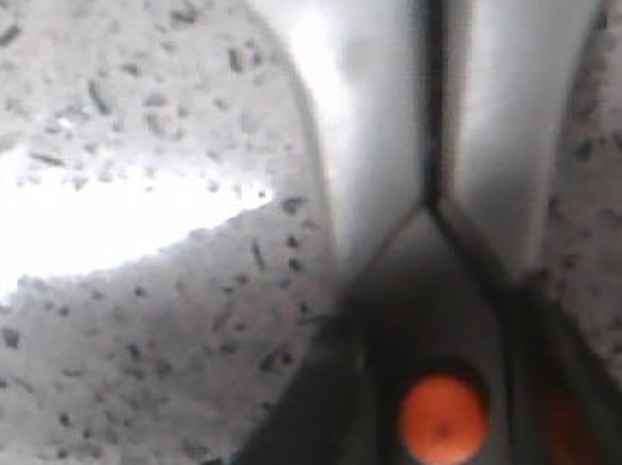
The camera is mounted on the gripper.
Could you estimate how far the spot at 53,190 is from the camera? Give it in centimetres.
12.7cm
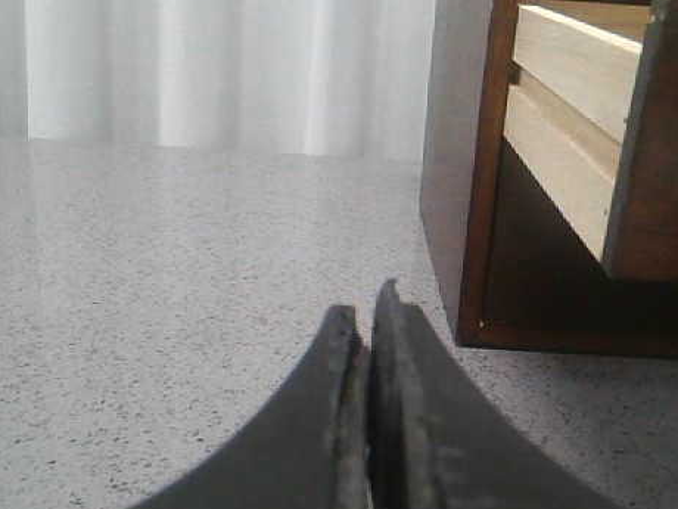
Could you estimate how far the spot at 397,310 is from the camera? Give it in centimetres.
12.0cm
